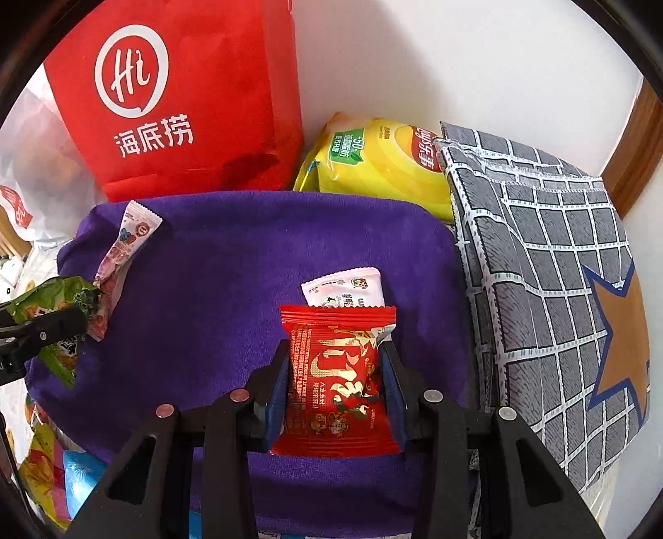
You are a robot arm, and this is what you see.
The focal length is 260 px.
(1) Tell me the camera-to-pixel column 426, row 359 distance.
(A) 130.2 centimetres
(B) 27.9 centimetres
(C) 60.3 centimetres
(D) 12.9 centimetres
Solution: D
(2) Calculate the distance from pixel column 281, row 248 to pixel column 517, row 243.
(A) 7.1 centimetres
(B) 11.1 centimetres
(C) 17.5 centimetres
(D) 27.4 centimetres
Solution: C
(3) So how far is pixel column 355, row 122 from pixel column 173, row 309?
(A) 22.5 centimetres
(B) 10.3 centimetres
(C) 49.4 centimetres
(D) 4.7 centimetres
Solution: A
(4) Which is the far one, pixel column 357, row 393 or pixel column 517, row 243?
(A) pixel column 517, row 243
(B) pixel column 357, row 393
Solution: A
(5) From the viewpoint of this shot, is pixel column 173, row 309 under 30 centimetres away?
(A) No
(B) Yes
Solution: B
